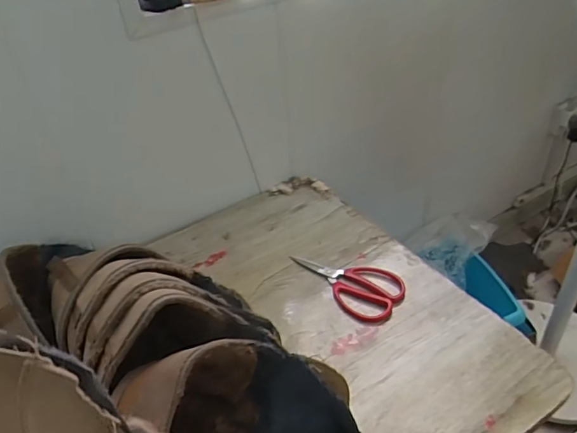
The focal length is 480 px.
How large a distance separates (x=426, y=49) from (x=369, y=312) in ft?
2.35

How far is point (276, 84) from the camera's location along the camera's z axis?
0.88 meters

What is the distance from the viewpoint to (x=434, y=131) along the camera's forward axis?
1.25m

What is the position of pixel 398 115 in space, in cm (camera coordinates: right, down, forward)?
(27.7, -25.4, 120.4)

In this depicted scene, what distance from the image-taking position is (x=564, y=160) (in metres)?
1.55

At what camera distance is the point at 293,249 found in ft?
2.70

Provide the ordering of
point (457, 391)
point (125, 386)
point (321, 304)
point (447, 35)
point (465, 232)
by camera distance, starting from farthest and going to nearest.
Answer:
point (465, 232), point (447, 35), point (321, 304), point (457, 391), point (125, 386)

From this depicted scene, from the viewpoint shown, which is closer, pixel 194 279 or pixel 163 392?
pixel 163 392

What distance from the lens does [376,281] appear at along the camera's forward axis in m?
0.73

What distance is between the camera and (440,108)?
4.013 ft

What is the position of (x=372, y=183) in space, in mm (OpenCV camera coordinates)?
(220, -86, 1250)

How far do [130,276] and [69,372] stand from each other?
33.8 cm

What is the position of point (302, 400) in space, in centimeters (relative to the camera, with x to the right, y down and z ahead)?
(1.5, 19.4, 50.3)

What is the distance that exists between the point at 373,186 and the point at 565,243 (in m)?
0.69

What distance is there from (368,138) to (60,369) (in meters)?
1.06

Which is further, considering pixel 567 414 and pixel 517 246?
pixel 517 246

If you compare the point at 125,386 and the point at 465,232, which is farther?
the point at 465,232

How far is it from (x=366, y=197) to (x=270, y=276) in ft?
1.81

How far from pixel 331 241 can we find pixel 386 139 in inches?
19.33

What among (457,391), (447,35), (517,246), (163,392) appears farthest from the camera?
(517,246)

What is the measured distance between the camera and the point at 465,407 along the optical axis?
567 millimetres

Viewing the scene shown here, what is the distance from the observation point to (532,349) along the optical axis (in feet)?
2.03

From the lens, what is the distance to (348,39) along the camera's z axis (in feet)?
3.22
